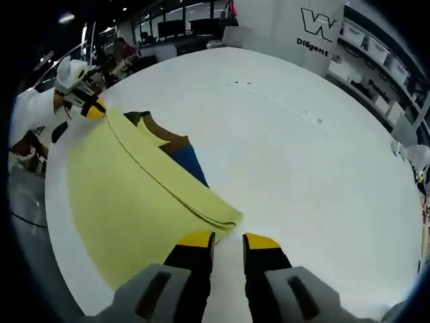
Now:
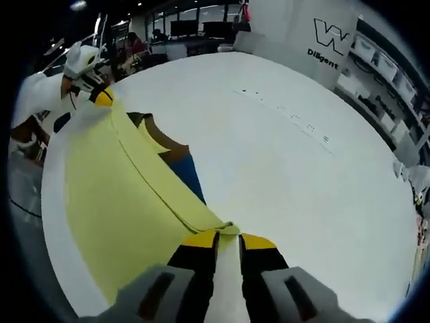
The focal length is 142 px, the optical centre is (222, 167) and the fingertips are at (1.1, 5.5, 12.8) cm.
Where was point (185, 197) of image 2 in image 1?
[187, 184]
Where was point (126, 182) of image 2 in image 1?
[128, 176]
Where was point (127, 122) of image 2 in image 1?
[126, 122]
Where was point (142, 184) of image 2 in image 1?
[145, 178]
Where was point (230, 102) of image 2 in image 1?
[223, 94]
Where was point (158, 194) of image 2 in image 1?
[163, 185]
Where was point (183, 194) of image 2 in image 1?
[185, 181]
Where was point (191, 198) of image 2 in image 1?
[194, 184]
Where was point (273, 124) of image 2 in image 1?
[266, 111]
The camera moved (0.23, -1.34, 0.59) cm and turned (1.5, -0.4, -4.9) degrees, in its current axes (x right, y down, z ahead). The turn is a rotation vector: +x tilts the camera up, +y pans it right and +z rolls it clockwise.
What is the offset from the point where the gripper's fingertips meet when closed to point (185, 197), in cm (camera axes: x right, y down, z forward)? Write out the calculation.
Match in image 1: (187, 184)
Lens distortion: too large to triangulate
Estimated depth ~ 15.0 cm
Right of the camera ~ -4.1 cm
Down from the camera ~ 3.3 cm
From the fingertips = (right, down, depth) - fingertips = (-4.1, 3.3, 15.0) - (1.1, 5.5, 12.8) = (-5.2, -2.2, 2.2) cm
Between the fingers? no
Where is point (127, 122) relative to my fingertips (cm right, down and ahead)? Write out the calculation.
Match in image 1: (126, 122)
Lens distortion: too large to triangulate
Estimated depth ~ 22.9 cm
Right of the camera ~ -19.1 cm
Down from the camera ~ -9.1 cm
From the fingertips = (right, down, depth) - fingertips = (-19.1, -9.1, 22.9) - (1.1, 5.5, 12.8) = (-20.2, -14.6, 10.1) cm
Between the fingers? no
